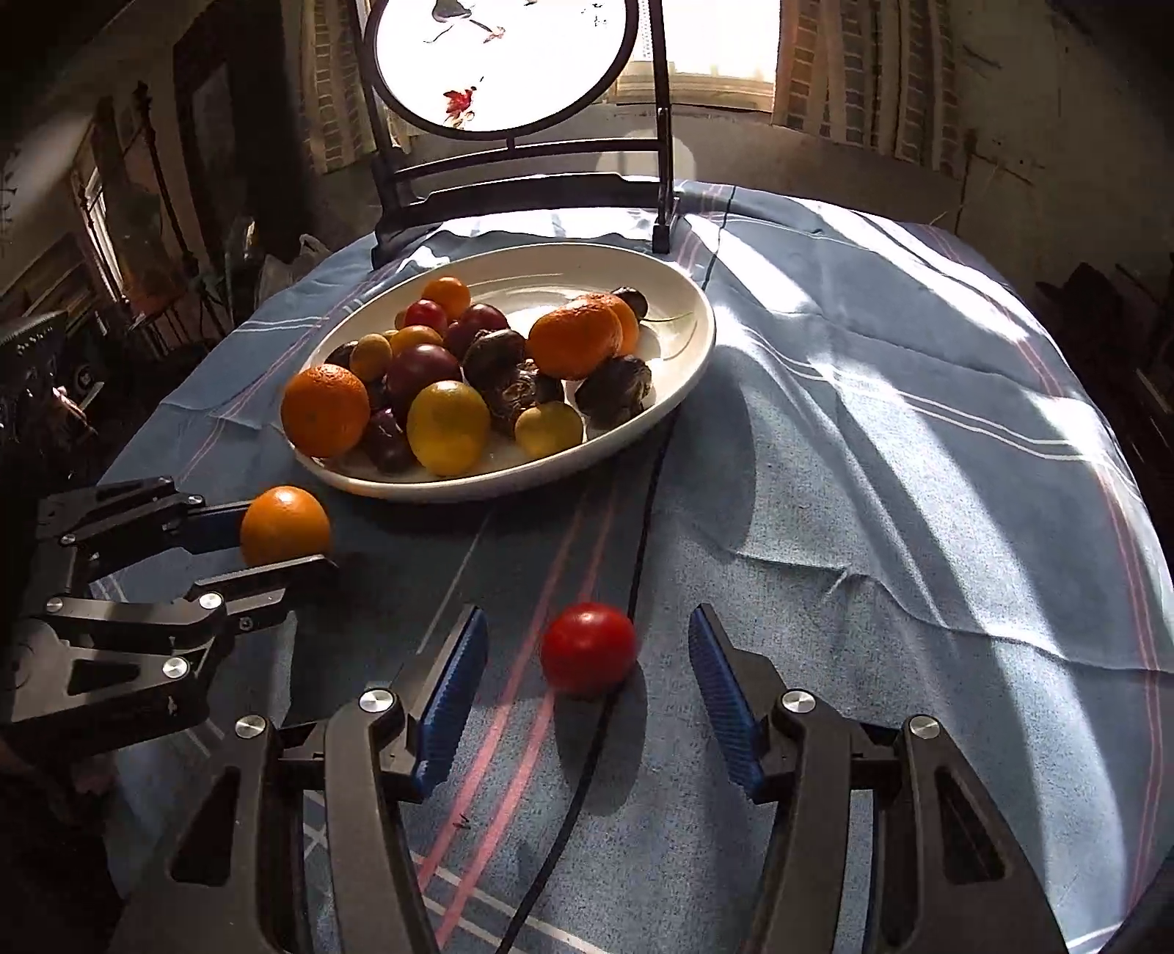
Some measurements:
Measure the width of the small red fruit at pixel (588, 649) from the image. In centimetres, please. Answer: Best guess: 3.0 centimetres.
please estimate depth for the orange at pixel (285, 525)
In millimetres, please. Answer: Approximately 130 millimetres.
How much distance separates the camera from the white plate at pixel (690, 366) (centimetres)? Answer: The camera is 20.0 centimetres from the white plate at pixel (690, 366).
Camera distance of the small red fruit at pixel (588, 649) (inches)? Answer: 5.1 inches, roughly.
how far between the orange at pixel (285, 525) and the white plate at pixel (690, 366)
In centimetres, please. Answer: roughly 18.1 centimetres
